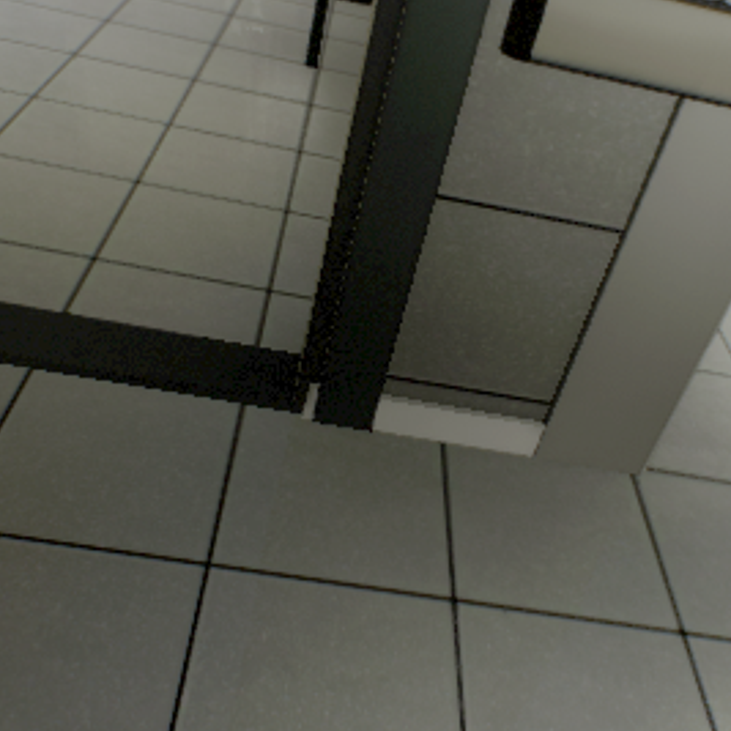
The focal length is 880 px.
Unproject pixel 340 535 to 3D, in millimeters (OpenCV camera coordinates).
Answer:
(-49, 353, 1898)

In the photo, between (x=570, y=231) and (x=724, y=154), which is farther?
(x=570, y=231)

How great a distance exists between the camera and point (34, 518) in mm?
1778

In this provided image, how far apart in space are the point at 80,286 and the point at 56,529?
0.85 meters

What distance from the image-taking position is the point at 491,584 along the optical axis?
187cm

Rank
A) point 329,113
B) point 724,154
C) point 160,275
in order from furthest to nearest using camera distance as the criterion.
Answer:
point 329,113
point 160,275
point 724,154

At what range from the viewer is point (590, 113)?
5.53 ft

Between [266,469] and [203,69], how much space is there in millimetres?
2432

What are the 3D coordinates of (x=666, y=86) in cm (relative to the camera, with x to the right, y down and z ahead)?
(57, -53, 160)

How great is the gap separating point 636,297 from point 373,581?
32.9 inches

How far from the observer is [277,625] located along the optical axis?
1.70 meters

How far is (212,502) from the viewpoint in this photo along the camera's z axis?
1.90 metres

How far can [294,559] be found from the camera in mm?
1824

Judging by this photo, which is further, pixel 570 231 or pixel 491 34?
pixel 570 231

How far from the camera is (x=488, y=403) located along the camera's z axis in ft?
7.04

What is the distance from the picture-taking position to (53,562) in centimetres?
171

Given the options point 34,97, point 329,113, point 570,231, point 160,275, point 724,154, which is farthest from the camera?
point 329,113

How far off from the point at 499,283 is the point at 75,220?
140cm

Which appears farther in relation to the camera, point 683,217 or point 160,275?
point 160,275

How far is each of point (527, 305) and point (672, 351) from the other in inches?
14.2

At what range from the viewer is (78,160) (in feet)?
9.66

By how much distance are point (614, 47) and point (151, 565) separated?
51.8 inches

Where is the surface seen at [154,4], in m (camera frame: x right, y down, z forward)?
(-1.07, -1.85, 4.38)
